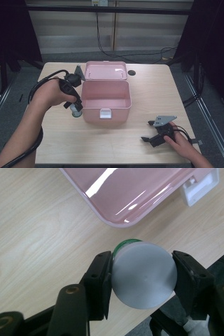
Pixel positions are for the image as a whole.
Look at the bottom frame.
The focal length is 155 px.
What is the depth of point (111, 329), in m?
0.297
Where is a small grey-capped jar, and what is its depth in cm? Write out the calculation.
Position in the image: (142, 275)
Endpoints: (141, 308), (147, 242)
Size in pixels = √((147 - 141)² + (308 - 242)²) = 66 px
Actual size ≈ 4.1 cm
Depth = focal length · actual size / size in pixels = 155 · 4.1 / 66 = 9.6 cm
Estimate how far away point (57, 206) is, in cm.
24.4
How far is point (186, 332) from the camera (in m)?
0.433
